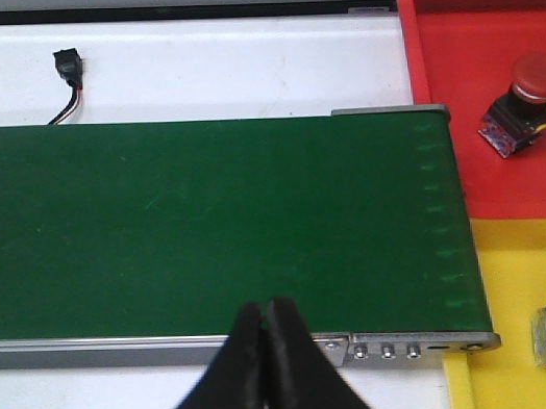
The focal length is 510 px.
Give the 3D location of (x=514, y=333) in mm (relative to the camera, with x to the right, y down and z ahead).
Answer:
(157, 84, 342)

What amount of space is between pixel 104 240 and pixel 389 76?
0.928 feet

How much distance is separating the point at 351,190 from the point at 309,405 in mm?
255

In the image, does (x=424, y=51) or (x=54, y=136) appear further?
(x=424, y=51)

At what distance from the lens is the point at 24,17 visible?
508mm

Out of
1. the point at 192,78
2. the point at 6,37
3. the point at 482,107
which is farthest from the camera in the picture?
the point at 6,37

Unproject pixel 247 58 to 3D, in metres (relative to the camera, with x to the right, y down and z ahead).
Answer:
(-0.024, -0.134, 0.472)

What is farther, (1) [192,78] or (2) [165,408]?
(1) [192,78]

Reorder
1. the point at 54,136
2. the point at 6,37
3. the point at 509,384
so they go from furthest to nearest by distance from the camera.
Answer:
the point at 6,37
the point at 54,136
the point at 509,384

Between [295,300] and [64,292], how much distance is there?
0.439 feet

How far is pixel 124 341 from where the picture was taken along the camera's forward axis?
285 mm

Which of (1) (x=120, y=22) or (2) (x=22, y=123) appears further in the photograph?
(1) (x=120, y=22)

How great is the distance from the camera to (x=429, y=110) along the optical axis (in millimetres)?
347

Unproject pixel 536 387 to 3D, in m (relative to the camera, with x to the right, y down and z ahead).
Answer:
(0.163, 0.114, 0.325)

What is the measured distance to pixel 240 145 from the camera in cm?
34.1

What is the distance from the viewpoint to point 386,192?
32.1cm

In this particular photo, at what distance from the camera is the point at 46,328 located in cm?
28.8

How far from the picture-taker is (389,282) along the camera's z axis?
293 mm

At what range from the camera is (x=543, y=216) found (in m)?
0.348

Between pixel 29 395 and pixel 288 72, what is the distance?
32.4cm

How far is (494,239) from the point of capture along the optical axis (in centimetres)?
36.2

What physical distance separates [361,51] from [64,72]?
268 mm

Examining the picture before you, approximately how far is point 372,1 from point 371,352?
346mm
